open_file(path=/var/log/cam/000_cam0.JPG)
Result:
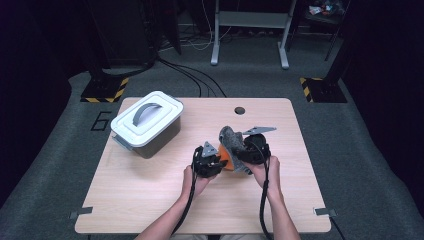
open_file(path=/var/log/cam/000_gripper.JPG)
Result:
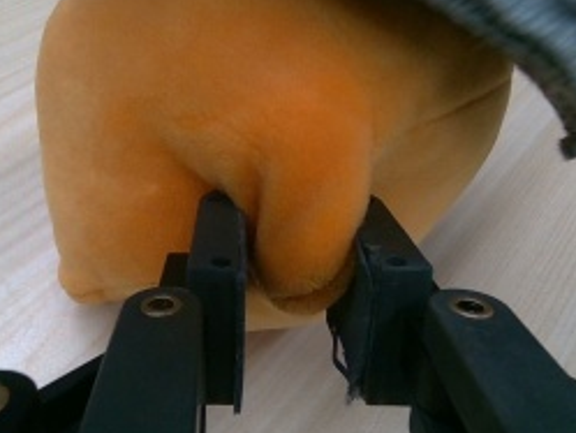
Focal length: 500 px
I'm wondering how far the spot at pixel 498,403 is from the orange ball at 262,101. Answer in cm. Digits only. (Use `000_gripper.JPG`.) 6.1
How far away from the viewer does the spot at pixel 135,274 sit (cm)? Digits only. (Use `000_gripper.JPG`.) 11.6
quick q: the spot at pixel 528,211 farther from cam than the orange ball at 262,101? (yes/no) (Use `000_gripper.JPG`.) Yes
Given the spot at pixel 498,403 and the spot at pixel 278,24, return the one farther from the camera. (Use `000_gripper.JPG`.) spot at pixel 278,24
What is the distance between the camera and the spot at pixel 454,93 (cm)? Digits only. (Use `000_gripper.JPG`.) 11.4
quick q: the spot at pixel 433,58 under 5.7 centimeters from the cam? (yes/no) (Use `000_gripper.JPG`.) No
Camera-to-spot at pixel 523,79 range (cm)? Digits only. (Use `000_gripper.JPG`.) 27.7
